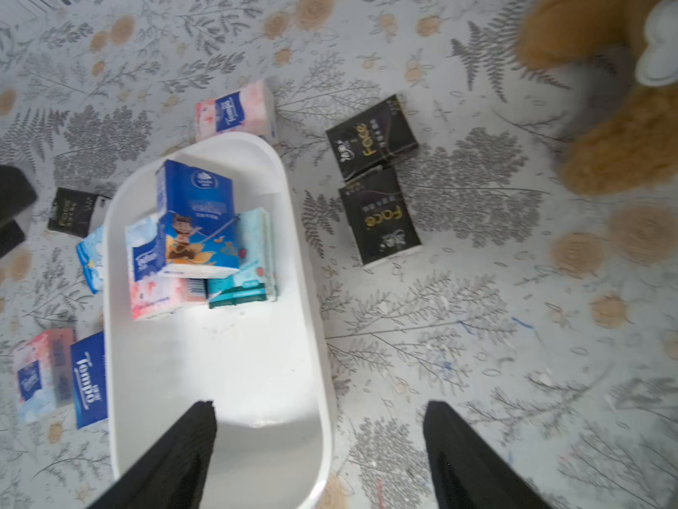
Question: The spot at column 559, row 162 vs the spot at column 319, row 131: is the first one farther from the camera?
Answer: No.

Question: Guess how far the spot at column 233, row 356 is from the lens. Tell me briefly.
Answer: Maybe 0.246 m.

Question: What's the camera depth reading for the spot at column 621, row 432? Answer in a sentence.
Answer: It's about 0.191 m away.

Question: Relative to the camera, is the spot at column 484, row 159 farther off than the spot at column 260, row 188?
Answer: No.

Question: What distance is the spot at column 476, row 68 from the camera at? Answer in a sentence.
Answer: The spot at column 476, row 68 sits about 0.243 m away.

